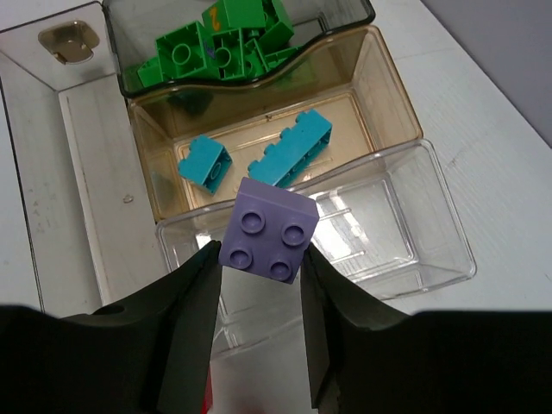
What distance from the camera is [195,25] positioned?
20.4cm

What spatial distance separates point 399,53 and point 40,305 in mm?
342

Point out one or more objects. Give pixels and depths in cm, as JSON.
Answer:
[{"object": "pale purple brick", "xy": [268, 228], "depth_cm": 13.0}]

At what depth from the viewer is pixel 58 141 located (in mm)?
273

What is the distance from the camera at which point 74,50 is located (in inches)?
9.71

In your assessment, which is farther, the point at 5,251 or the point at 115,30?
the point at 5,251

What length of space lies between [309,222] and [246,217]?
0.024 m

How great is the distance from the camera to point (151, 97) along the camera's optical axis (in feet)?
0.670

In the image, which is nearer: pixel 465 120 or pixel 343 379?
pixel 343 379

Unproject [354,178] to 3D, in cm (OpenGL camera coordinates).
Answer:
(5.7, 2.4, -24.4)

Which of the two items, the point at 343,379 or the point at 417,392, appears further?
the point at 343,379

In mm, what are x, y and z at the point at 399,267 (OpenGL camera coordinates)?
(89, -40, -243)

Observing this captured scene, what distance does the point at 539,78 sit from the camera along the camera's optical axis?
233mm

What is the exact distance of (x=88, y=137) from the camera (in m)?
0.272

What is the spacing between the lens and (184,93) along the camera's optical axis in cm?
21.0

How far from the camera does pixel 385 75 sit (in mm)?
209

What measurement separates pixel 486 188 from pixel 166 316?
0.842 feet

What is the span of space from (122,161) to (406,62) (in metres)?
0.241
